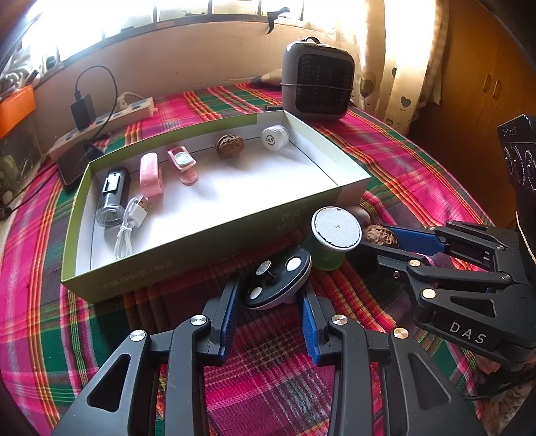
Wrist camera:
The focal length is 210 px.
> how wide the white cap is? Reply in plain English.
About 3.1 centimetres across.
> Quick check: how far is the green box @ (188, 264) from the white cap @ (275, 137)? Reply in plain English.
It's about 15.7 centimetres.
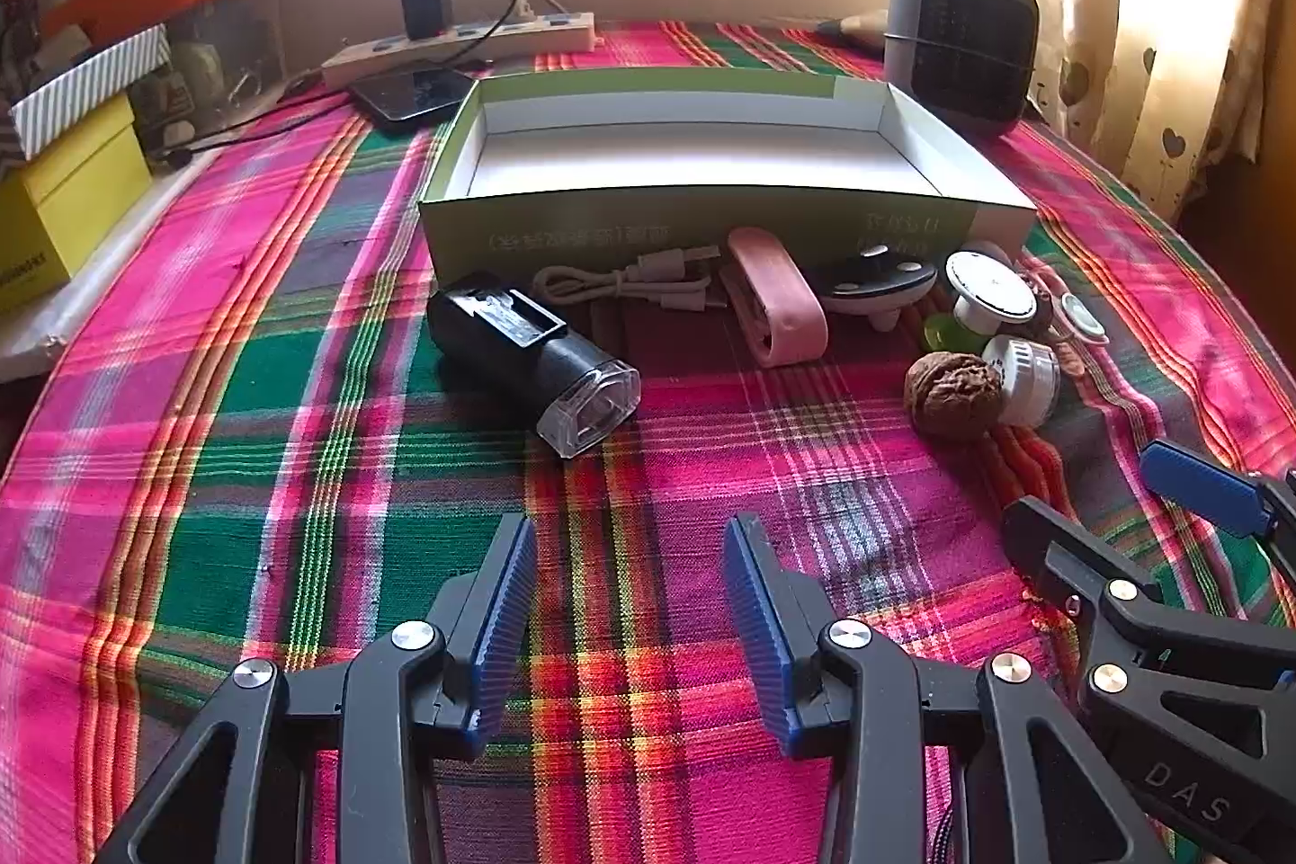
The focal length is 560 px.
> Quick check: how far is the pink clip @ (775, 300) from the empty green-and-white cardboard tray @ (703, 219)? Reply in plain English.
It's about 4.1 centimetres.
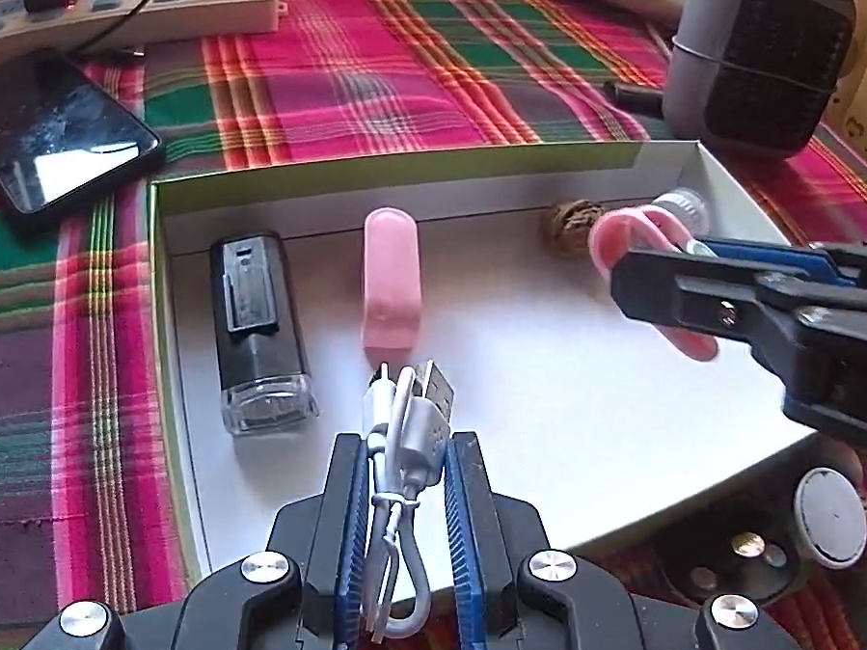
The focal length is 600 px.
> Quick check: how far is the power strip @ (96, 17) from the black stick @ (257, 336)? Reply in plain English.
It's about 26.8 centimetres.
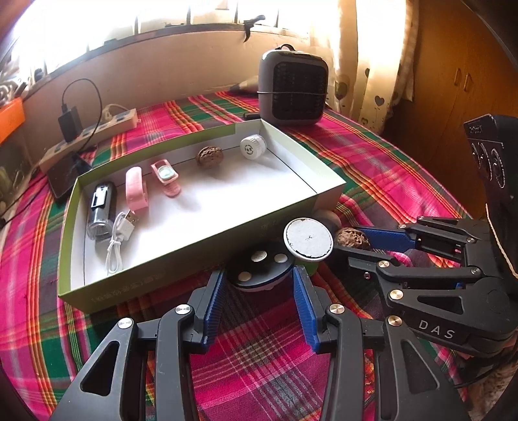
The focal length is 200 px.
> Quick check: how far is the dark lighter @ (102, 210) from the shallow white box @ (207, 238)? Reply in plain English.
It's about 11.6 centimetres.
